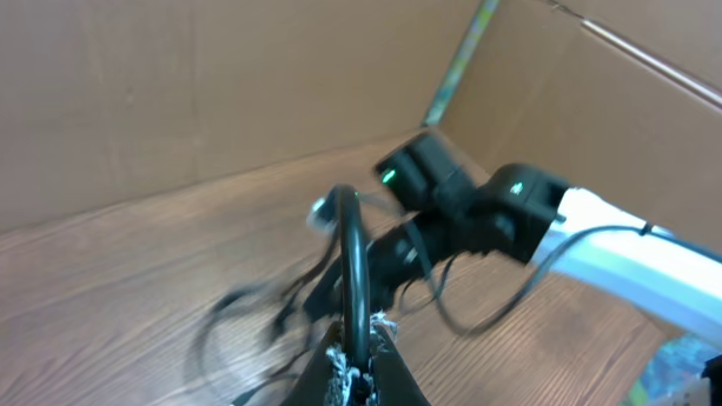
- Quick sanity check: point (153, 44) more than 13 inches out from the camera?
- yes
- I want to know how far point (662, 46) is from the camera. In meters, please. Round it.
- 0.73 meters
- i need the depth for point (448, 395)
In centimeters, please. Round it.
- 63 centimeters
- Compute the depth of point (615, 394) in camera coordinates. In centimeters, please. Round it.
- 72 centimeters
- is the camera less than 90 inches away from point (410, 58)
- yes
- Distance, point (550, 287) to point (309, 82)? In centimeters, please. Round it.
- 70 centimeters
